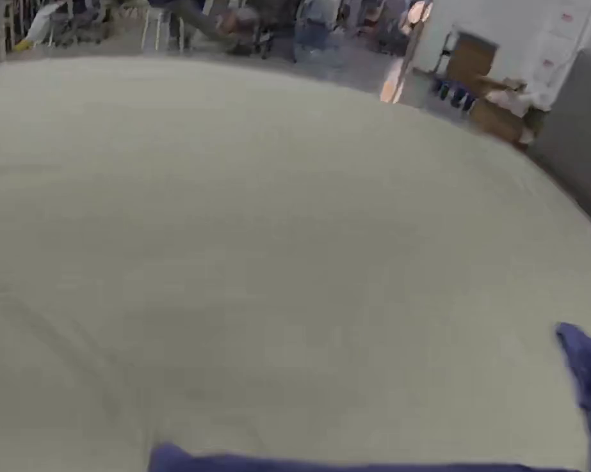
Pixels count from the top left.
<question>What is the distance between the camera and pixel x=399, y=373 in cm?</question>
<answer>27.3 centimeters</answer>
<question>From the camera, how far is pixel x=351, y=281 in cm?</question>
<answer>34.8 centimeters</answer>
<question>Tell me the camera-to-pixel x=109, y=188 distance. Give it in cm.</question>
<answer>37.7 centimeters</answer>
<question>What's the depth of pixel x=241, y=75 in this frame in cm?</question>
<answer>91.3 centimeters</answer>
